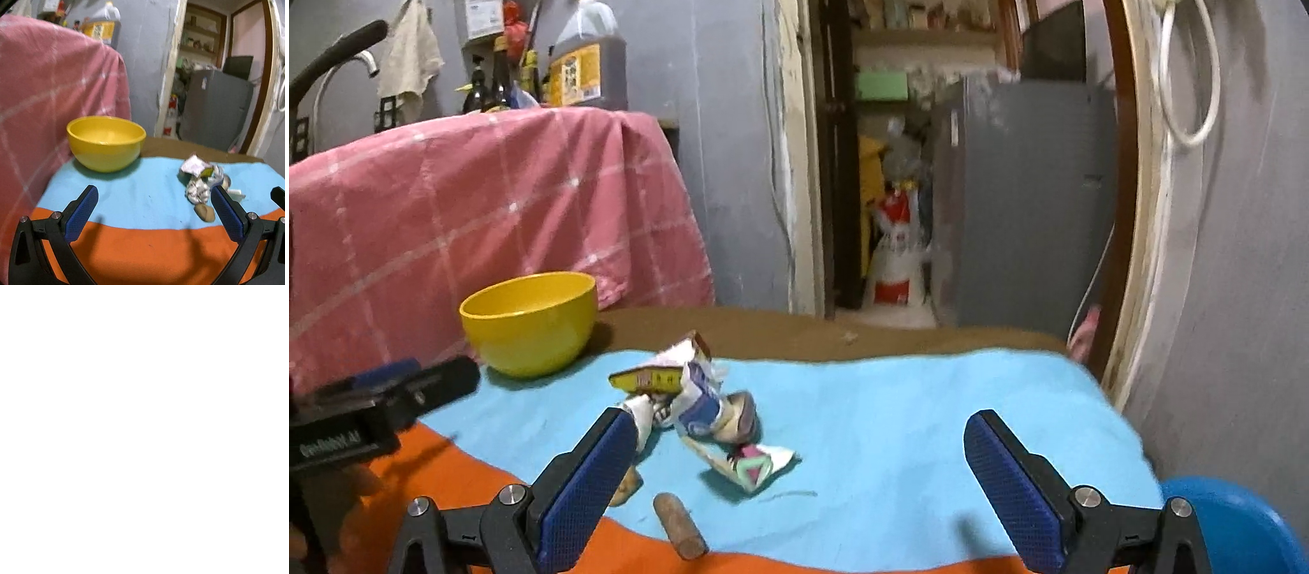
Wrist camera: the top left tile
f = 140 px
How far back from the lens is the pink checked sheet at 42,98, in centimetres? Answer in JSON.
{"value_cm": 14.5}
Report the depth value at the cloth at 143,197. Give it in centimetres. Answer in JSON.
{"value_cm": 18.0}
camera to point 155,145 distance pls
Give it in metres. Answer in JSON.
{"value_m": 0.311}
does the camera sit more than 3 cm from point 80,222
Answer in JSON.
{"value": true}
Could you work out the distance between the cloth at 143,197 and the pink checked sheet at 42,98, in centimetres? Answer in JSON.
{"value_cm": 20.4}
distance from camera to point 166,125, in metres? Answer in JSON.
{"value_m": 1.611}
